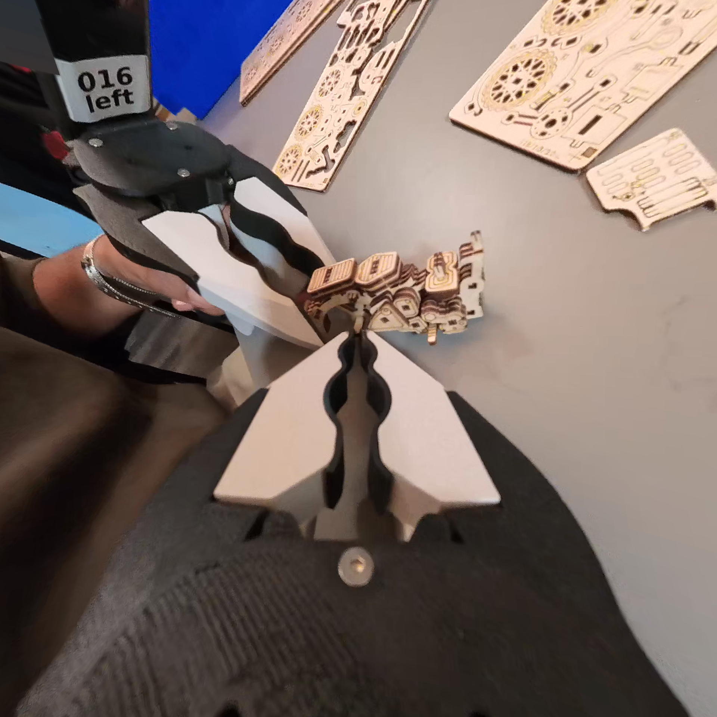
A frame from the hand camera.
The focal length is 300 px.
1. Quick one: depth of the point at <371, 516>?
13.9 cm
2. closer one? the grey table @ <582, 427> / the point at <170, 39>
the grey table @ <582, 427>
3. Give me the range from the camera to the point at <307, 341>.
14.5 cm
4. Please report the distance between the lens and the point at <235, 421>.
8.3 cm
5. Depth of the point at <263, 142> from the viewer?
31.5 cm
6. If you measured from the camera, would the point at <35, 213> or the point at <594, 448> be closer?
the point at <594, 448>
